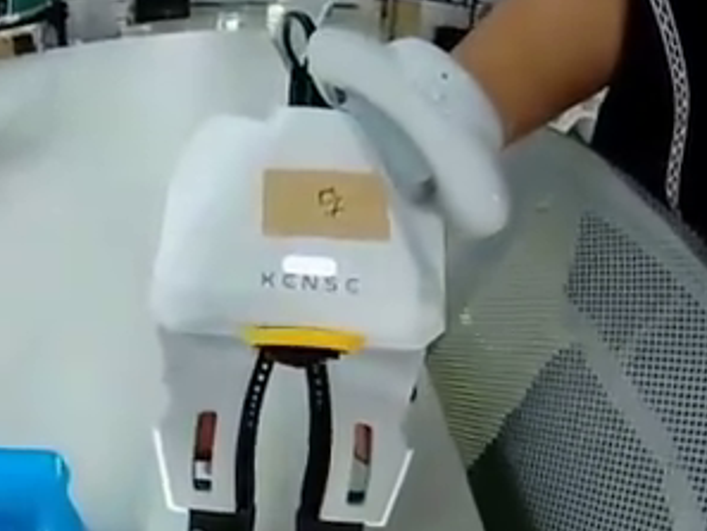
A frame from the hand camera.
The range from the camera to pixel (562, 198) is 291 mm.
The range from the camera to pixel (443, 22) is 4525 mm.
The range from the camera to pixel (179, 48) is 1230 mm.
The range from the camera to pixel (584, 482) is 226 mm.
The range from the camera to pixel (113, 508) is 204 mm.
The range from the camera to pixel (163, 98) is 780 mm.
